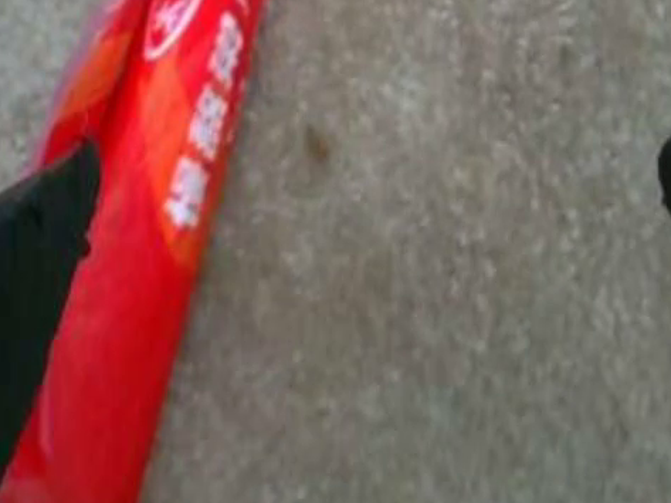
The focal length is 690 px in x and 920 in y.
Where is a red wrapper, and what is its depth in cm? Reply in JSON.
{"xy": [153, 88], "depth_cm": 18.0}
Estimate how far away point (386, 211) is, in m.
0.181
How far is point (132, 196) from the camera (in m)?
0.175
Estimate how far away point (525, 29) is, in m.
0.184
